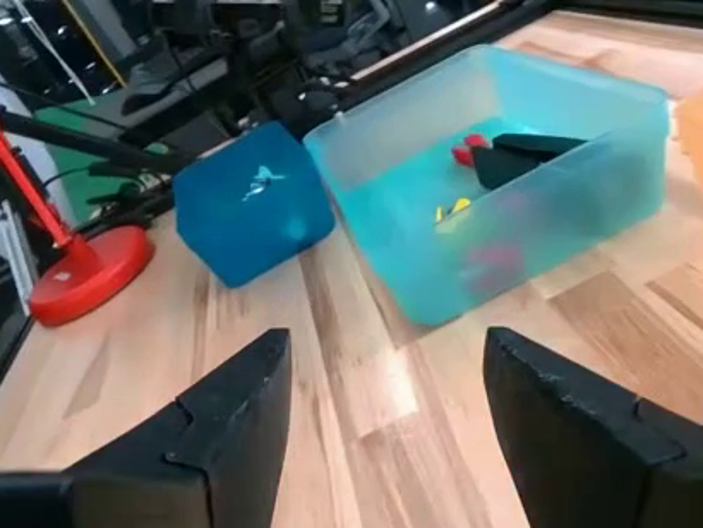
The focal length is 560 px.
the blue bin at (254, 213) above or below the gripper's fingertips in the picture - above
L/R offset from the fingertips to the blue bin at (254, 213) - left 8 centimeters
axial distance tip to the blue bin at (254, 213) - 34 centimeters
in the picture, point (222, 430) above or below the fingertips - below
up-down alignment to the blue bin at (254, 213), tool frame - down 7 centimeters
